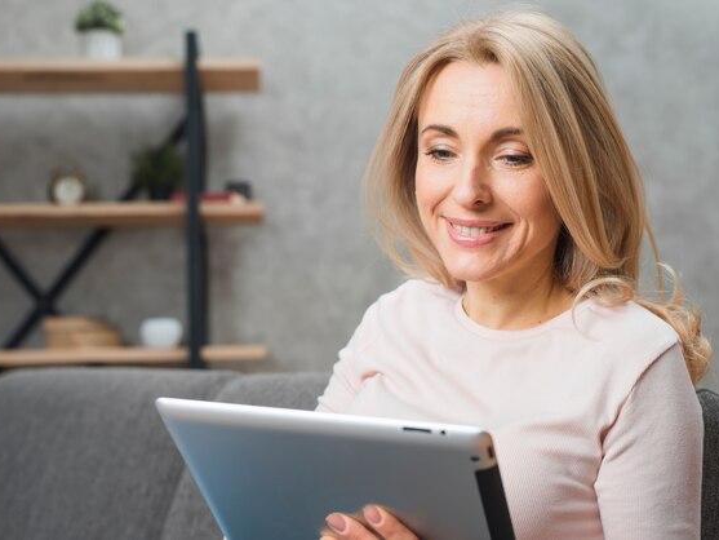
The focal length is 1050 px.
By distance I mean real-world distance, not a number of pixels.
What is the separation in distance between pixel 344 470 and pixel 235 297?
2870 millimetres

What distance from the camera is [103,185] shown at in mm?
3740

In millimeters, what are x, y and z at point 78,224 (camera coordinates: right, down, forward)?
(-982, -160, 3656)

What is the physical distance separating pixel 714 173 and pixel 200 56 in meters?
1.89

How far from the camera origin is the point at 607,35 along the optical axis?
380cm

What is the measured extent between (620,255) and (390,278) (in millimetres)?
2581

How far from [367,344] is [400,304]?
7 cm

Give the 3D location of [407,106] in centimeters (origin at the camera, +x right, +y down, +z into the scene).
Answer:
(6, -20, 127)

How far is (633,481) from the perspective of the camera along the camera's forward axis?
3.35ft

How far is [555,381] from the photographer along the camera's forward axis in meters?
1.12

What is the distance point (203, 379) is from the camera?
1.77m

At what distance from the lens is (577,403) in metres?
1.08

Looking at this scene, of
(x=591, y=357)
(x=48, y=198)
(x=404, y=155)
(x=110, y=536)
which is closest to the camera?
(x=591, y=357)

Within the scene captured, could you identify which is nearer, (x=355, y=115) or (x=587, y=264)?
(x=587, y=264)

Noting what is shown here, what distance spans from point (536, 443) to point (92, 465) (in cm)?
92

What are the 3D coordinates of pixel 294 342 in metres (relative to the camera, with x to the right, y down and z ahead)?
(-0.23, 0.26, 3.76)

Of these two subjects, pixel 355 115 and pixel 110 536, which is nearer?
pixel 110 536

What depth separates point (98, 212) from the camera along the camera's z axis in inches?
135

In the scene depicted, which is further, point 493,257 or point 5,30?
point 5,30

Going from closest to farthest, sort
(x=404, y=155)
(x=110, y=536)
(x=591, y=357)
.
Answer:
(x=591, y=357), (x=404, y=155), (x=110, y=536)

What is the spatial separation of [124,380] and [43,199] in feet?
6.79

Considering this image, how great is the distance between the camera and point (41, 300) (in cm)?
369

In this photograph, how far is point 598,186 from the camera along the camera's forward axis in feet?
3.79
